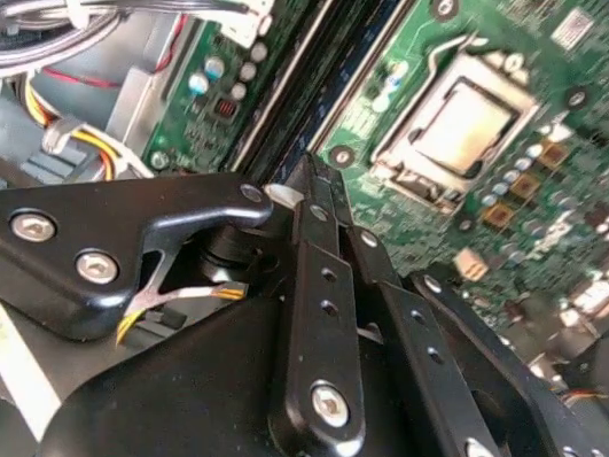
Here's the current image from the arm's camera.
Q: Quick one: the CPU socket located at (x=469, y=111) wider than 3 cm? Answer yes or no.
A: Yes.
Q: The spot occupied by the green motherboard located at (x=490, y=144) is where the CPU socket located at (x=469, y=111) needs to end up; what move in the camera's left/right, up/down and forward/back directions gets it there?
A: Right by 1.3 cm, then down by 1.3 cm, then forward by 0.9 cm.
